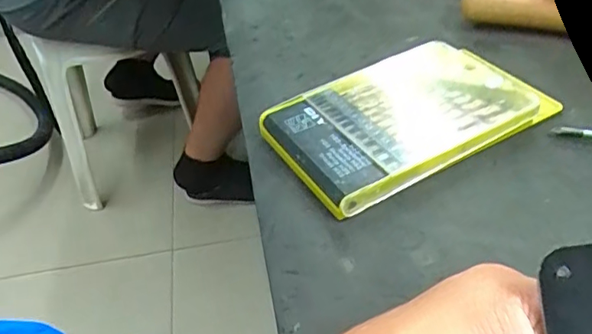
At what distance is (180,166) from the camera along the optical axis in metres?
1.24

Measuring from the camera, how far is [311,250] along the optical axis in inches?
8.66

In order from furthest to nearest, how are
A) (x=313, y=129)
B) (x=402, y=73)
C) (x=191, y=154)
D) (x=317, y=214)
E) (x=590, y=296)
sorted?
(x=191, y=154) > (x=402, y=73) > (x=313, y=129) > (x=317, y=214) > (x=590, y=296)

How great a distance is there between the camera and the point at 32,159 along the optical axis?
123.9 cm

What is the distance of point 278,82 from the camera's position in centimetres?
31.6

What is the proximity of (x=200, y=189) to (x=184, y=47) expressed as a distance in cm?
32.0

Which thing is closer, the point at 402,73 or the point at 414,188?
the point at 414,188

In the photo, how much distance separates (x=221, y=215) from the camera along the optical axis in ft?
4.01

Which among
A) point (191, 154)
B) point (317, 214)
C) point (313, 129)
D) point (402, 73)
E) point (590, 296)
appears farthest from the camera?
point (191, 154)

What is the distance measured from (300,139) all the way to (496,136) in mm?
89

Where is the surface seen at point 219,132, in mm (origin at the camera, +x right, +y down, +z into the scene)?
(-160, -72, 1154)

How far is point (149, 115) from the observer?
1477 mm

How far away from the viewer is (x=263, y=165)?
0.26 meters

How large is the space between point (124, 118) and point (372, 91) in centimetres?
131.1

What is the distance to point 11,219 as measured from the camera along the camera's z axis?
4.223ft

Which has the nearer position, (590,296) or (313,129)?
(590,296)

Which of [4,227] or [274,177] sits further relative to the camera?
[4,227]

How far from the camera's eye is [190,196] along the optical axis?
4.167 feet

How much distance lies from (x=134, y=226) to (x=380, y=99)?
1136mm

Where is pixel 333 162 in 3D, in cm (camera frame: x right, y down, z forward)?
(1.6, -0.2, 24.0)

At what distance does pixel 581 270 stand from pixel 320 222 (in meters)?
0.13

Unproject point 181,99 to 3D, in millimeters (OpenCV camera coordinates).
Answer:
(-318, -188, 1525)

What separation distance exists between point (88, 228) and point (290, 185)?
121.0 cm
